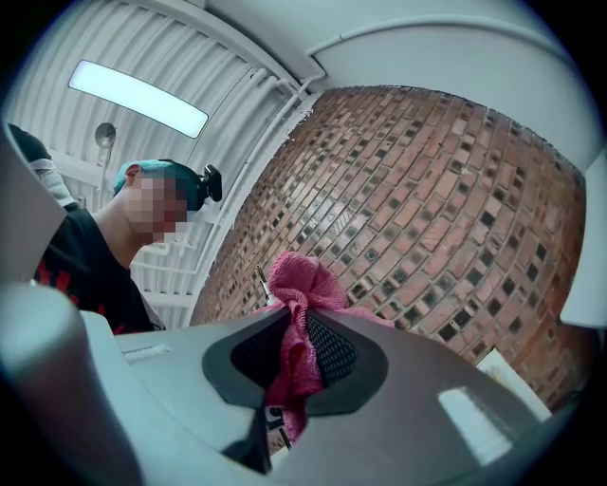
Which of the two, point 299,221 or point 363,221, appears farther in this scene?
point 299,221

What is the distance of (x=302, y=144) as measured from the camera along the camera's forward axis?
0.907m

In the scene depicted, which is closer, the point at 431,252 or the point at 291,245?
the point at 431,252

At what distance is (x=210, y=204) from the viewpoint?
148.2 cm

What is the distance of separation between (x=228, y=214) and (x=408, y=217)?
141.6cm

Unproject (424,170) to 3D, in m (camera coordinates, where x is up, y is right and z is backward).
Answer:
(0.253, 0.459, -0.411)

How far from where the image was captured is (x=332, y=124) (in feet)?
2.519

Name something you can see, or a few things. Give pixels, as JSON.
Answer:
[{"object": "spout", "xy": [263, 280]}]

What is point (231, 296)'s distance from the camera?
1041mm

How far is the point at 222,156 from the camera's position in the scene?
103.9cm

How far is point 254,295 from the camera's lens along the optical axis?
0.859 m

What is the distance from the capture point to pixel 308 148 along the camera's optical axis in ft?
2.791

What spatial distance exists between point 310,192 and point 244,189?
0.799 metres

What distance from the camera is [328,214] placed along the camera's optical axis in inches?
25.51

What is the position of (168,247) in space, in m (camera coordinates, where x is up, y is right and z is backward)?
(-0.102, -1.429, -1.202)

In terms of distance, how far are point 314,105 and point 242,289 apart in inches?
62.46

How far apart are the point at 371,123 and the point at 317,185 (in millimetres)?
450

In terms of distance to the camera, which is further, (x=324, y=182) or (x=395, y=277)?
(x=324, y=182)
